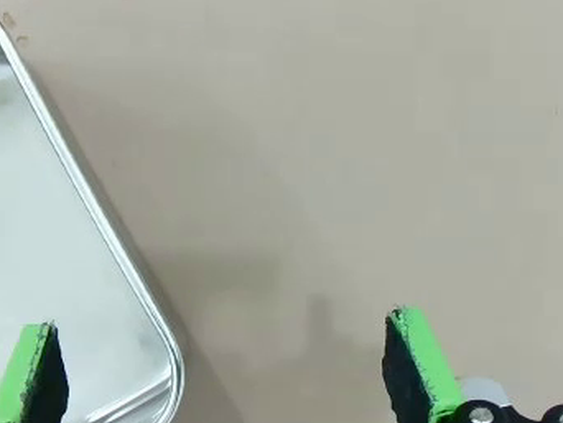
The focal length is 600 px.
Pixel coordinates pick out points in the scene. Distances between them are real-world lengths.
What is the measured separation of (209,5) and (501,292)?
183mm

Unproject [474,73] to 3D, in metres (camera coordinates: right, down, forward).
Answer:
(0.087, -0.061, 0.254)

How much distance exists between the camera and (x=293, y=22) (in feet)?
0.843

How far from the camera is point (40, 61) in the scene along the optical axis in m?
0.259

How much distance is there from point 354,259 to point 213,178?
0.070 m

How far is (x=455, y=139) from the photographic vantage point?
0.830 feet

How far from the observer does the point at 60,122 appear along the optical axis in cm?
25.7

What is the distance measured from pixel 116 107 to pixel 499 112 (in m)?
0.172

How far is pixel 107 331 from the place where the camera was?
0.253 metres

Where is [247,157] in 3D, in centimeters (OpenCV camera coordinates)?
(-1.4, -2.3, 25.5)

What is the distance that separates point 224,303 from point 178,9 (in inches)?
5.26

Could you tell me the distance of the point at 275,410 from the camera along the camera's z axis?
0.822ft

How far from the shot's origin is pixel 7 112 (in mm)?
258

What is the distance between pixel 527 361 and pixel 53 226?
22.1 centimetres

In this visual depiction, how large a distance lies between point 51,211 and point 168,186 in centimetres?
5.6

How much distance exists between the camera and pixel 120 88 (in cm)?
25.8

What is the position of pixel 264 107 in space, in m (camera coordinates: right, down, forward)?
(-0.007, -0.045, 0.256)

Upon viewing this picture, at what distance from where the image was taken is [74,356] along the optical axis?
25.3 centimetres
